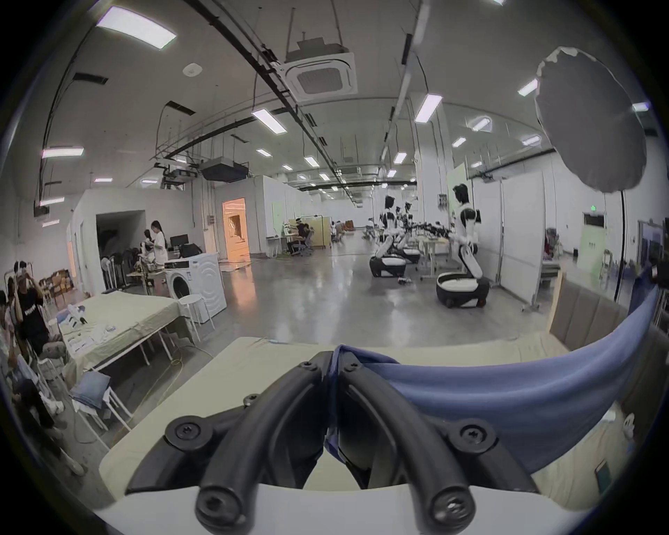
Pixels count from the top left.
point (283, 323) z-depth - 7.5 feet.
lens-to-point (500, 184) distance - 7.7 feet.
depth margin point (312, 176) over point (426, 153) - 9.9 feet.
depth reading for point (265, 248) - 23.4 feet.
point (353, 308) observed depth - 8.6 feet.
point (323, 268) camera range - 16.9 feet.
